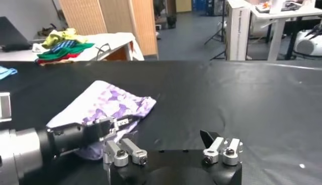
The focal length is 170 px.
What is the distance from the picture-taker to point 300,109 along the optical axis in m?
0.360

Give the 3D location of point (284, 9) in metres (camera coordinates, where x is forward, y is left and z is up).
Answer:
(1.139, -0.852, 0.597)

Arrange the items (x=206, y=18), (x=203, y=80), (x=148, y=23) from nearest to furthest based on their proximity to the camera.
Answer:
(x=203, y=80), (x=148, y=23), (x=206, y=18)

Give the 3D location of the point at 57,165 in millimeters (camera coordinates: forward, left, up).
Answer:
(330, 211, -141)

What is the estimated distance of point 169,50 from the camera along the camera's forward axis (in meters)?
3.276

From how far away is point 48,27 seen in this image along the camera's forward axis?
353.7 cm

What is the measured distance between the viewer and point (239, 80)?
49.4 centimetres

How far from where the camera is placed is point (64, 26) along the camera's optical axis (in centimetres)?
383.5

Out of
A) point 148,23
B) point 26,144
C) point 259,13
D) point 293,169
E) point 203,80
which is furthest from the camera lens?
point 148,23

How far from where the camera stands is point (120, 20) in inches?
88.89

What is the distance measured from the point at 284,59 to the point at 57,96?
2.481 metres

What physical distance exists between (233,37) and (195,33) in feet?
10.066

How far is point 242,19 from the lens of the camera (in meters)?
1.116

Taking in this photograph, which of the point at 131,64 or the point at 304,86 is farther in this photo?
the point at 131,64

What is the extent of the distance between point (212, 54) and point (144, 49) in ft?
3.846

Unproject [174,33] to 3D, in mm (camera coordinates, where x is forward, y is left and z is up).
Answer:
(4379, -342, 1636)

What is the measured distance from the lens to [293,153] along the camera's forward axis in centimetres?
27.9

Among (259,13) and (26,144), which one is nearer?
(26,144)

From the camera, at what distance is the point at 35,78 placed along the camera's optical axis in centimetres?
75.8

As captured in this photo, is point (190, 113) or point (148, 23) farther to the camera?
point (148, 23)

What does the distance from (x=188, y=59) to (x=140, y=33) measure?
88.1 centimetres

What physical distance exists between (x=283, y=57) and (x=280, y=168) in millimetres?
2510

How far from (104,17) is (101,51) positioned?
63.99 inches
